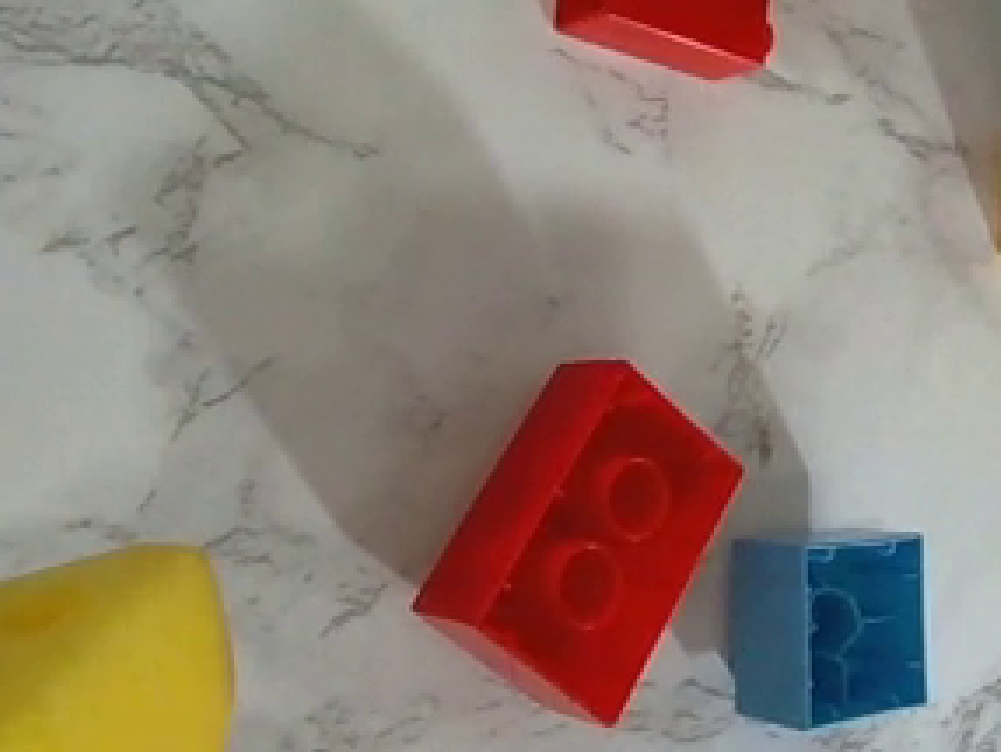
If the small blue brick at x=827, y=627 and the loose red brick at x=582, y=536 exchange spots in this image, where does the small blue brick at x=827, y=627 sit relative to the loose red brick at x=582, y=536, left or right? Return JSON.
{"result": "left"}
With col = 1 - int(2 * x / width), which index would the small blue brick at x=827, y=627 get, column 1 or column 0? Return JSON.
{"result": "column 0"}
